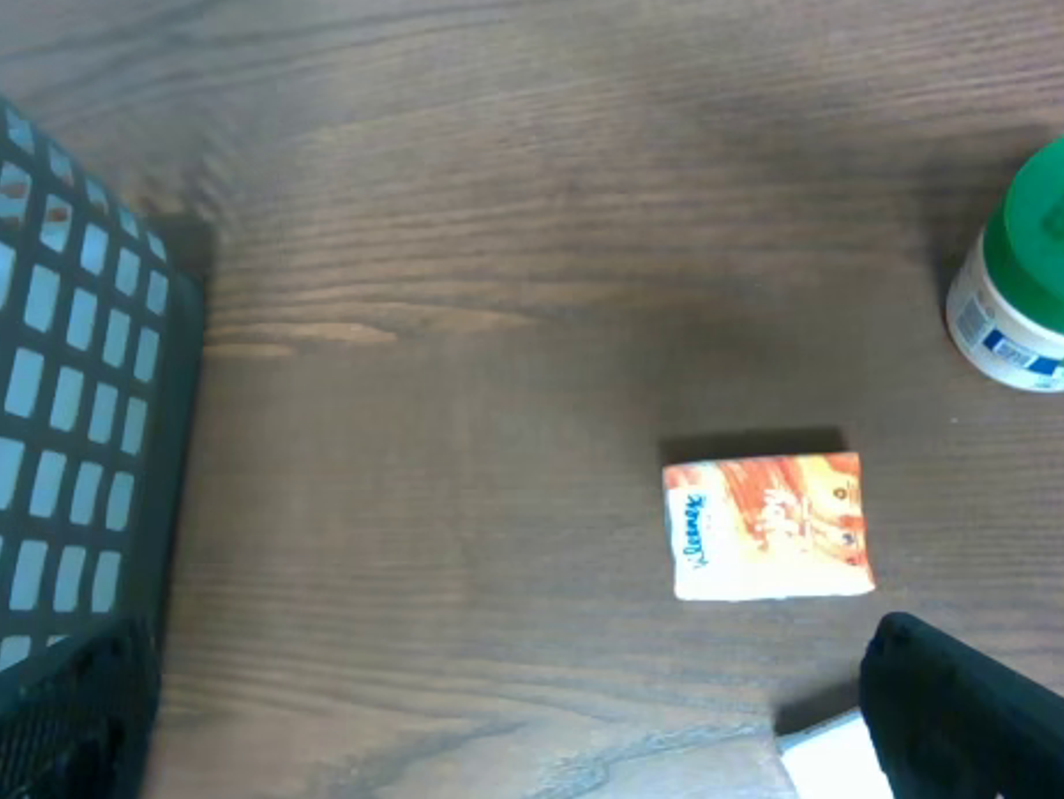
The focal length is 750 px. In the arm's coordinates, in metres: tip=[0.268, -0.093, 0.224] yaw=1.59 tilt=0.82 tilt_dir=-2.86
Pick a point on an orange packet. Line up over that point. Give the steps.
Orange packet: at (767, 529)
Spot straight below the gripper: (652, 650)
Offset right in the picture ≈ 0.047 m
Offset up in the picture ≈ 0.043 m
Picture right, in the arm's axes = (cos(yaw), sin(yaw)) = (cos(1.59), sin(1.59)) = (-0.019, 1.000)
Picture up, in the arm's axes = (-sin(yaw), cos(yaw)) = (-1.000, -0.019)
Move = offset right × picture right + offset up × picture up = 0.047 × (-0.019, 1.000) + 0.043 × (-1.000, -0.019) = (-0.044, 0.046) m
New position = tip + move = (0.268, -0.093) + (-0.044, 0.046) = (0.224, -0.047) m
Distance to move = √((-0.044)² + 0.046²) = 0.064 m
Lined up already (within 0.02 m)? 0.064 ≥ 0.02, so no
